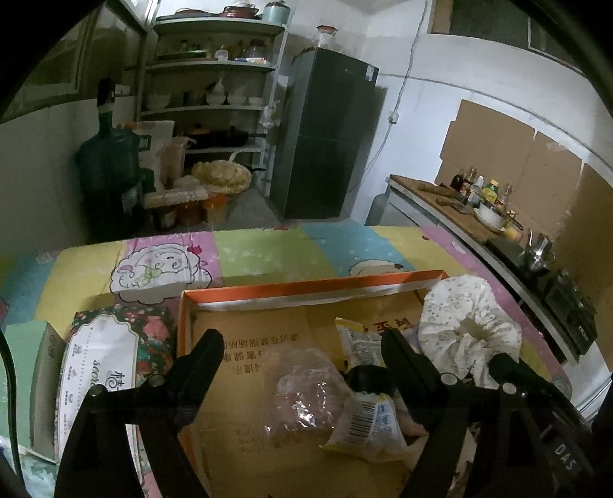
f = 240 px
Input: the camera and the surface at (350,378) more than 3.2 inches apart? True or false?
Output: true
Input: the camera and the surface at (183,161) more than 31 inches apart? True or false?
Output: true
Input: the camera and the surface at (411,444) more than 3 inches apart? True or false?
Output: true
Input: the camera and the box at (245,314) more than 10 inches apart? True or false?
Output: false
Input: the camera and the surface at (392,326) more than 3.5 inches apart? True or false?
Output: true
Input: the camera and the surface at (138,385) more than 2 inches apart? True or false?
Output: true
